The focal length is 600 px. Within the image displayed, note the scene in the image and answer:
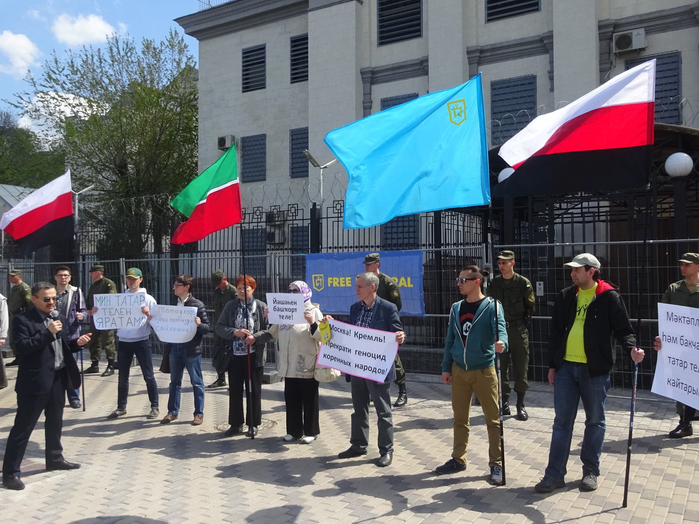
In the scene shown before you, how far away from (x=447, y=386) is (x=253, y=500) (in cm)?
551

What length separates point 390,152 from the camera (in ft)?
20.7

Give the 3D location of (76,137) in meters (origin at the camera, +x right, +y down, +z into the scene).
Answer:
(-12.86, -5.85, 28.33)

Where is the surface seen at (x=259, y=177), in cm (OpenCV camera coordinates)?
(-321, -302, 2135)

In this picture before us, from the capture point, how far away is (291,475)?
5844 mm

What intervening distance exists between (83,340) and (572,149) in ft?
17.6

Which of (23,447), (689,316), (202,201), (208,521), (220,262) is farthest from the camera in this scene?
(220,262)

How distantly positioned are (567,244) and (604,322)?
373 centimetres

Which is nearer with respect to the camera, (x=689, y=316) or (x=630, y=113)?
(x=689, y=316)

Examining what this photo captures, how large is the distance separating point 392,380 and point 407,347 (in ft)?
16.2

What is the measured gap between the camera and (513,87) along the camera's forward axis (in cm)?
1630

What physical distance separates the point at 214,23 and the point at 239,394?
18.7m

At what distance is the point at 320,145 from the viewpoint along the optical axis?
19.1 metres

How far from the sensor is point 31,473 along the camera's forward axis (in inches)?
241

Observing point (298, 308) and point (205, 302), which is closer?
point (298, 308)

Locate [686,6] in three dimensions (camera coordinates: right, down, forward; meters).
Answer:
(8.01, -6.09, 14.00)

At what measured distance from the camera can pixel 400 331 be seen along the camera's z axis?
20.2ft

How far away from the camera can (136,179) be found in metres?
29.7

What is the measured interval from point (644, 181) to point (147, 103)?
27.6 m

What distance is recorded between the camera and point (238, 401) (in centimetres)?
733

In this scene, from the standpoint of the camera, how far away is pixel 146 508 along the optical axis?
16.8ft

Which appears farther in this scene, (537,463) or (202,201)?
(202,201)

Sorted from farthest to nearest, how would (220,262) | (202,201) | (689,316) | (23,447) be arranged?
(220,262), (202,201), (23,447), (689,316)
